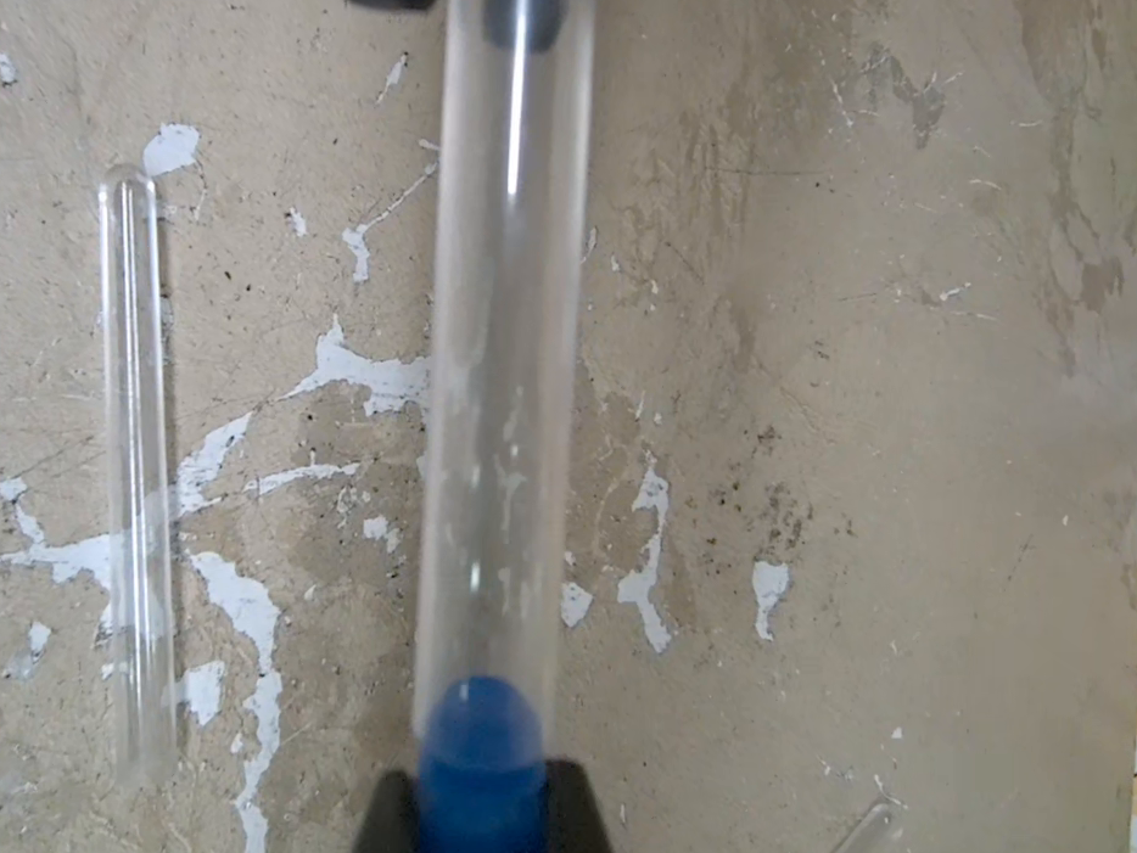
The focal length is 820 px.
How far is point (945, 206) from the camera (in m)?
0.392
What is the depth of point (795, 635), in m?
0.343
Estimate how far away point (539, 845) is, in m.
0.084
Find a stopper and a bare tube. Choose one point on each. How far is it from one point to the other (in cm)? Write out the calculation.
Stopper: pixel (476, 800), depth: about 8.2 cm
Bare tube: pixel (135, 471), depth: about 21.8 cm
Offset across the image: about 8.9 cm
Depth offset = 21.8 - 8.2 = 13.6 cm
Straight-line distance = sqrt(offset across the image^2 + depth offset^2) = sqrt(8.9^2 + 13.6^2) = 16.3 cm
